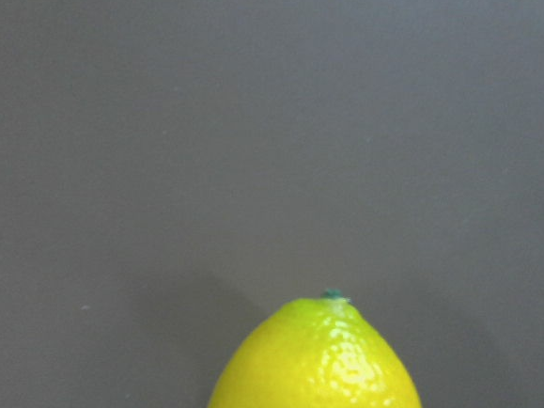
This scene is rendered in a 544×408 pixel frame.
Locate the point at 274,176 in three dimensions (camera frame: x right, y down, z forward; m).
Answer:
(0.001, -0.011, 0.167)

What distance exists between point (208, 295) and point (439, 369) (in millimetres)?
100

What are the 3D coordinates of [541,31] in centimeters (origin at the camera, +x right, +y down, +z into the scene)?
(11.7, -7.5, 19.1)

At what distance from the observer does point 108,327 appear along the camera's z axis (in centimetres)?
15.4

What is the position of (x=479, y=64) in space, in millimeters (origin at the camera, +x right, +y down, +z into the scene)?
(87, -59, 185)

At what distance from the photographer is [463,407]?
0.180 meters

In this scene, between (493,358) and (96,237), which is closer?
(96,237)

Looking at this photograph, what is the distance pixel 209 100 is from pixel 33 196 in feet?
0.231

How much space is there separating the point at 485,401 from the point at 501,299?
0.142 ft

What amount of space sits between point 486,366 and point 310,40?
15.2 centimetres

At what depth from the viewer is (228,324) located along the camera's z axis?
6.40 inches

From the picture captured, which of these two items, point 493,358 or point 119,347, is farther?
point 493,358

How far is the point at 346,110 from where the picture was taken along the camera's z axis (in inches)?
6.82

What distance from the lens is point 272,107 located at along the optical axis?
0.168 metres

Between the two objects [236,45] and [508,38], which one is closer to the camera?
[236,45]

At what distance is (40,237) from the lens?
5.93 inches

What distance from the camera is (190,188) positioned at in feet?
0.528

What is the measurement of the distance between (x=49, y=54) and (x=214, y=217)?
0.081 metres

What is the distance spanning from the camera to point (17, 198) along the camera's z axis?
0.149 metres

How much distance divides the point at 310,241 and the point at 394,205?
0.123ft

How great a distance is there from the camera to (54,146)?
152 millimetres
